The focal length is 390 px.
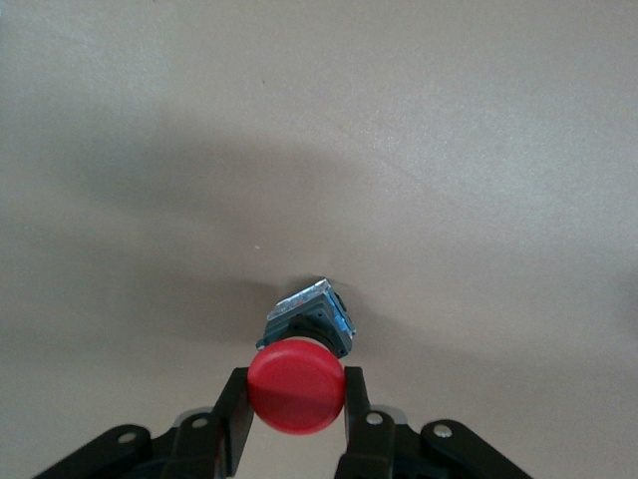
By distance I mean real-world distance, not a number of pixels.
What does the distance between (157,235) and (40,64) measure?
0.324 ft

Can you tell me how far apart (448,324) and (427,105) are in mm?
120

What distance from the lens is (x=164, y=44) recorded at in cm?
18.6

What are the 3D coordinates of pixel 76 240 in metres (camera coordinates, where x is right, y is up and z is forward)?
(-0.133, 0.002, 0.208)

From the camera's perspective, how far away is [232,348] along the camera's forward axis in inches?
8.75

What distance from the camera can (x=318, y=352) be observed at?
139 mm

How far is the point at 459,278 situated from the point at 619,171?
9.9cm

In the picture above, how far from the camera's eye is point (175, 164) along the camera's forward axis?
0.20 m

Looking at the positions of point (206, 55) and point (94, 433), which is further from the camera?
point (94, 433)

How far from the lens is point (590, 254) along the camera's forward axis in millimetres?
210

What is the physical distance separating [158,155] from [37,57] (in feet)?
0.24

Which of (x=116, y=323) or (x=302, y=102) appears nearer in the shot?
(x=302, y=102)

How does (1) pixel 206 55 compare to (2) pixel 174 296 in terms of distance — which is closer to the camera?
(1) pixel 206 55

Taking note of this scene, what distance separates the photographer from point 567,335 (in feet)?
0.72

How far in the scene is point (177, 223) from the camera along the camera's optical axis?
20.6 centimetres

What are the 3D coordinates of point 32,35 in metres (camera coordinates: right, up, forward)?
(-0.140, 0.100, 0.185)

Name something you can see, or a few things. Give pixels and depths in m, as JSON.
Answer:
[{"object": "red button", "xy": [296, 384], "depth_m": 0.138}]

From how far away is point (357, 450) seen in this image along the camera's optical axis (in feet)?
0.32
